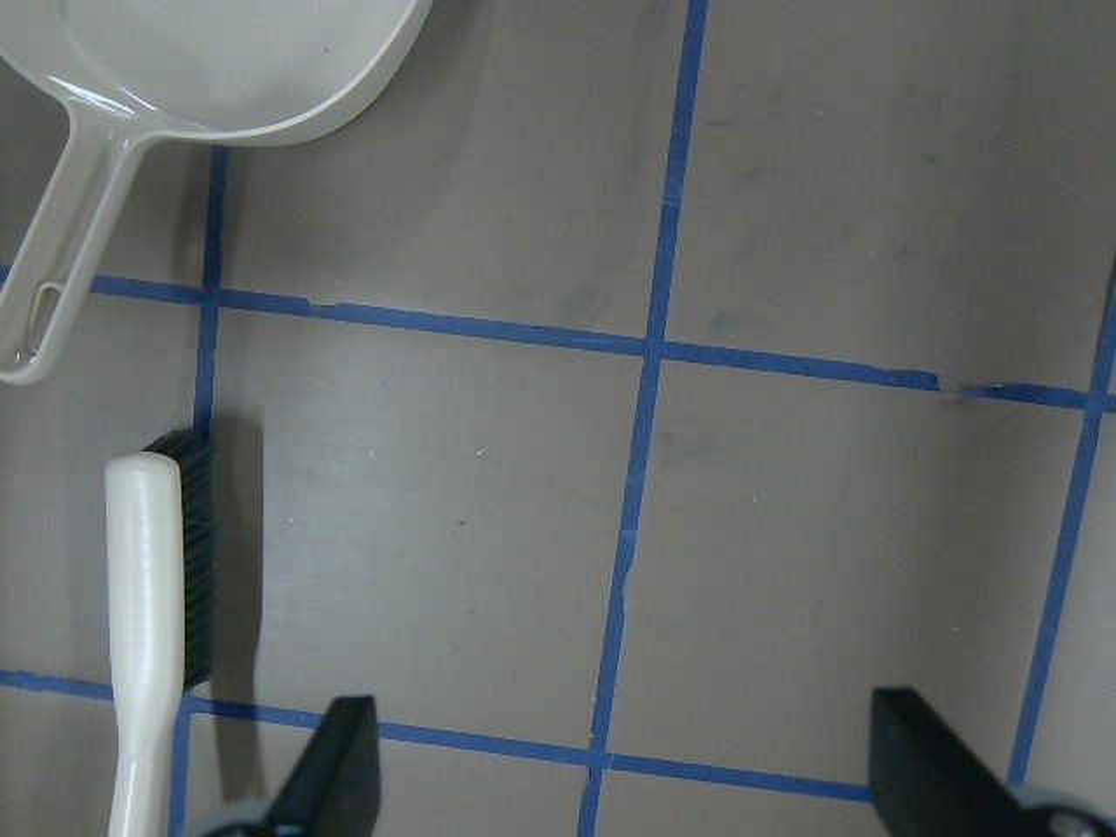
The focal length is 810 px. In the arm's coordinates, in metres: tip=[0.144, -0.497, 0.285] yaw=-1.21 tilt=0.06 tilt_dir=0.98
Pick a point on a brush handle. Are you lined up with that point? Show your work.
Brush handle: at (142, 480)
Where the gripper would land: (605, 494)
Gap right in the image ≈ -0.230 m
Gap up in the image ≈ 0.019 m
Image right, in the arm's axes = (cos(yaw), sin(yaw)) = (cos(-1.21), sin(-1.21)) = (0.353, -0.936)
Image up, in the arm's axes = (-sin(yaw), cos(yaw)) = (0.936, 0.353)
Move = gap right × image right + gap up × image up = -0.230 × (0.353, -0.936) + 0.019 × (0.936, 0.353) = (-0.063, 0.222) m
Target = tip + move = (0.144, -0.497) + (-0.063, 0.222) = (0.081, -0.275) m
Length of the move = √((-0.063)² + 0.222²) = 0.231 m
Lined up (within 0.02 m)? 0.231 ≥ 0.02, so no
